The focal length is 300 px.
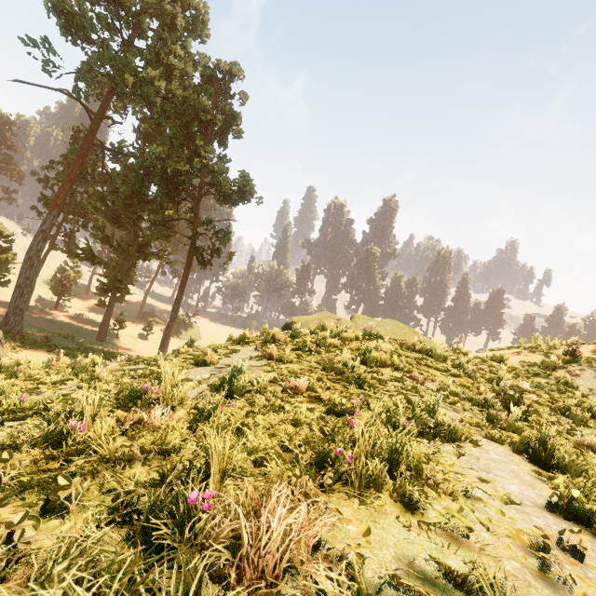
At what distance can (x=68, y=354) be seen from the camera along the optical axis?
855 inches

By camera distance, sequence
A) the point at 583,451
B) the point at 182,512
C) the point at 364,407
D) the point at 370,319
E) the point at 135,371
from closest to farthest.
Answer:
the point at 182,512 < the point at 364,407 < the point at 583,451 < the point at 135,371 < the point at 370,319

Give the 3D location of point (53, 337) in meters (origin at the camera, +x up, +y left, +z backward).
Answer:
(-3.57, 22.05, -26.88)

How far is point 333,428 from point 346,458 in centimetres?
72

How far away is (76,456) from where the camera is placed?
1756 mm

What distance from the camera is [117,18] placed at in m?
24.4

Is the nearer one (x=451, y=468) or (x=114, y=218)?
(x=451, y=468)

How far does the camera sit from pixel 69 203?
39.6 metres

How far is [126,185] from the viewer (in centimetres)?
3497

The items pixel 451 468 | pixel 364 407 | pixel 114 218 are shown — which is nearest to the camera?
pixel 451 468

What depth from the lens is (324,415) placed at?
127 inches

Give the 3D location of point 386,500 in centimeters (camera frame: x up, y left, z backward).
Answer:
(-125, -55, -185)

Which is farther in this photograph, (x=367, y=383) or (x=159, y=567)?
(x=367, y=383)

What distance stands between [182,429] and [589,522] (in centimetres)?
329

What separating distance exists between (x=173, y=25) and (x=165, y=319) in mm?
56971

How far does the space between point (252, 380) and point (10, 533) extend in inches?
121

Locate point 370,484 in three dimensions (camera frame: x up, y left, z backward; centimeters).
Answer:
(-118, -45, -188)

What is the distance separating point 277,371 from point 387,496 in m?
3.36

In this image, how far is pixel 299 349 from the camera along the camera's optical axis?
7.66m

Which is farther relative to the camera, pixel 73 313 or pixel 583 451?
pixel 73 313

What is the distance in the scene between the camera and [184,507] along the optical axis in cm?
126

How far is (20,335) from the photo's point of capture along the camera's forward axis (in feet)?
80.9

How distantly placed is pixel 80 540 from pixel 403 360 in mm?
7029
